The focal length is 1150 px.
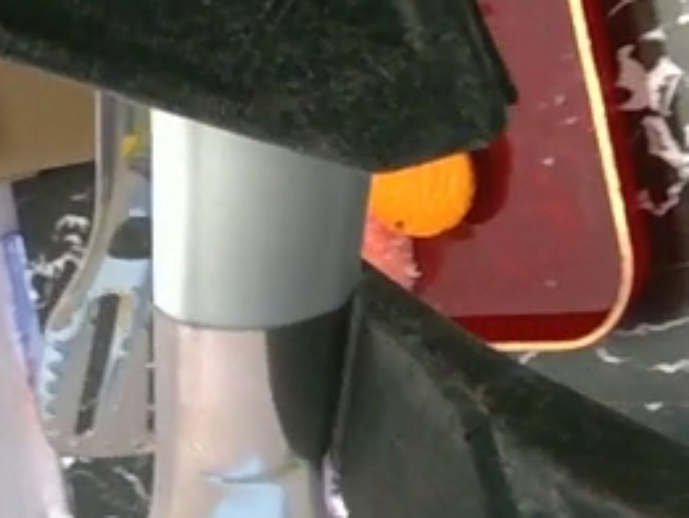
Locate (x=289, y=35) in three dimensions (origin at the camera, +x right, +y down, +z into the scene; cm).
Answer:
(-0.4, -1.6, 8.2)

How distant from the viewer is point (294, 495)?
12.7 cm

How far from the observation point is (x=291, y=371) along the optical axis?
12.0 cm

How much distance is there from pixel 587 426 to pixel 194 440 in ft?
0.144

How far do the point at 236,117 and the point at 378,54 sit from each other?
12mm

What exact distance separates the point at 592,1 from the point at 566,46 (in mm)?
17

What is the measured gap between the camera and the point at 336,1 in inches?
3.16

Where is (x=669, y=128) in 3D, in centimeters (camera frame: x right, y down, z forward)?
(9.4, -4.0, 36.2)

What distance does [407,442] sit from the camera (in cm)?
11.4

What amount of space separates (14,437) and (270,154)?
63.3cm

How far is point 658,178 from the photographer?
0.369 m

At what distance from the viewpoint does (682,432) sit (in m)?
0.381

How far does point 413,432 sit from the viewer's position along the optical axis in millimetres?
112

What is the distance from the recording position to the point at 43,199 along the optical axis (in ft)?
2.139

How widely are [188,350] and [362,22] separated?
4.8 cm

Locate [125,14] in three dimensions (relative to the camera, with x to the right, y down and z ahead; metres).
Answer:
(-0.015, -0.017, 0.079)

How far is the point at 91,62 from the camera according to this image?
0.266 ft
